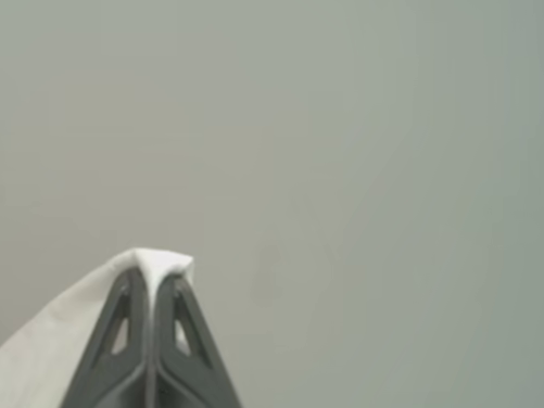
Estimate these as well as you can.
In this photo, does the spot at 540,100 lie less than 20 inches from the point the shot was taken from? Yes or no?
Yes.
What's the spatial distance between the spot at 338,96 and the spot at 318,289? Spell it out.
Six inches.
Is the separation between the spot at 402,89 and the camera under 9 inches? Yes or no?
No.
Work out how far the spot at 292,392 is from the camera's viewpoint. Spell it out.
Eighteen inches.
